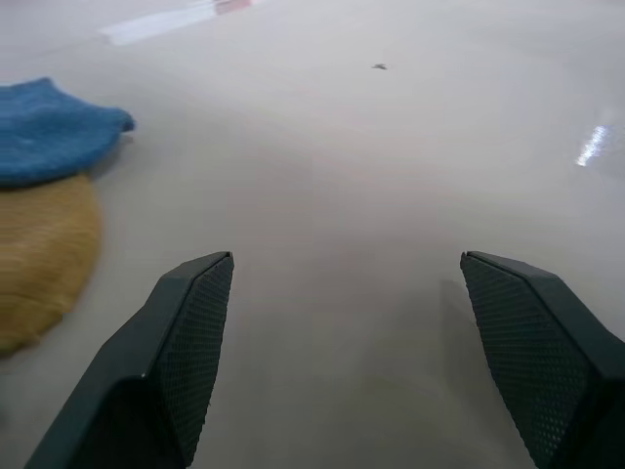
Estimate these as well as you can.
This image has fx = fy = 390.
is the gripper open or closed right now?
Open
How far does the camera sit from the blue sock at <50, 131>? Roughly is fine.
I'd estimate 16 centimetres.
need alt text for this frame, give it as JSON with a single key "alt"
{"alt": "Wrist camera view of two dark gripper fingers over a pale, shiny surface, with soft blue and mustard fabric items at the left edge"}
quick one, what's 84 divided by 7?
84 divided by 7 is 12.
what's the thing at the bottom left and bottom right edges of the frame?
Dark gripper fingers
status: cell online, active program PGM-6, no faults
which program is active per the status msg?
The active program is PGM-6.
